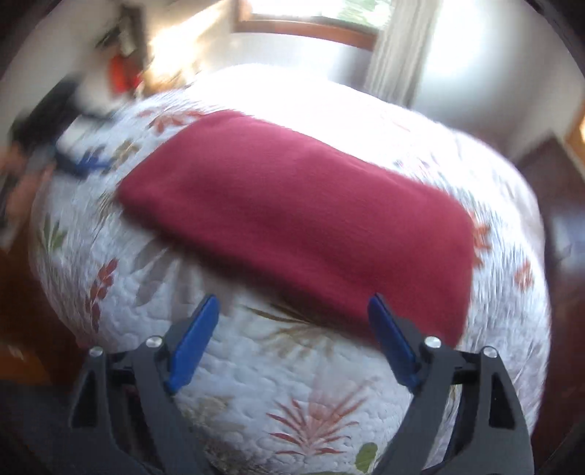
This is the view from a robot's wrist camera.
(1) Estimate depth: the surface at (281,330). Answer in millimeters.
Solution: Estimated at 188 mm.
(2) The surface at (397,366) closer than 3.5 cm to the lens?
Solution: No.
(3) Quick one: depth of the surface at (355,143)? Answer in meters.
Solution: 0.716 m.
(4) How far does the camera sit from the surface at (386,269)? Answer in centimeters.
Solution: 20.7 cm.
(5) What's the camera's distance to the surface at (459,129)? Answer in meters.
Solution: It's roughly 1.277 m from the lens.
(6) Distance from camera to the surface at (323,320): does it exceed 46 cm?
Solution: No.
